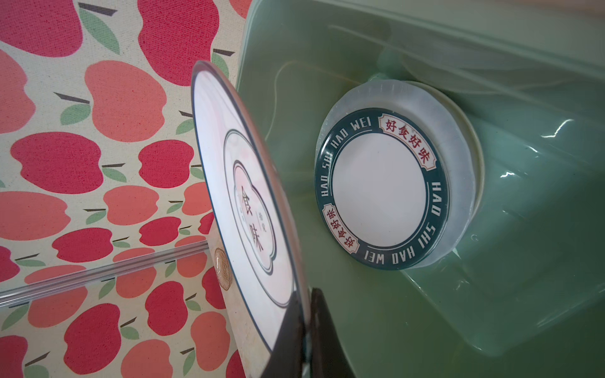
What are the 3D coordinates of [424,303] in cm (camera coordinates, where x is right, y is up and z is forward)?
(15.6, -14.4, 27.1)

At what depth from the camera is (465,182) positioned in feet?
0.61

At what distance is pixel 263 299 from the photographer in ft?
0.51

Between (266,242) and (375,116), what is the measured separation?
17.6cm

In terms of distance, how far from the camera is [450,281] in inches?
10.12

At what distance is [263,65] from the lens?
22.5cm

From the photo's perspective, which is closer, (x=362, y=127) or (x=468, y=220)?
(x=468, y=220)

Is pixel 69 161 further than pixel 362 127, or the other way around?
pixel 69 161

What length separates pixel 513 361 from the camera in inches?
8.53

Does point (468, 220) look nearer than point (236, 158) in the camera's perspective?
No

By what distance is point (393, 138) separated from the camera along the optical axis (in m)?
0.22

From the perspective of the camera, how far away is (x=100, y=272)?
783 millimetres

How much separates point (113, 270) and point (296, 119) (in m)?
0.96

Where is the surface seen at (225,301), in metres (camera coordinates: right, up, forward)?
(-0.314, -0.442, 0.851)

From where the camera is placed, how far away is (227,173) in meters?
0.16

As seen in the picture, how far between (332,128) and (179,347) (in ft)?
3.06

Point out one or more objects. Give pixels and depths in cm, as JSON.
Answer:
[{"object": "green-rimmed plate", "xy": [382, 189], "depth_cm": 24.7}]

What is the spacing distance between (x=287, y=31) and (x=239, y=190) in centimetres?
16.0
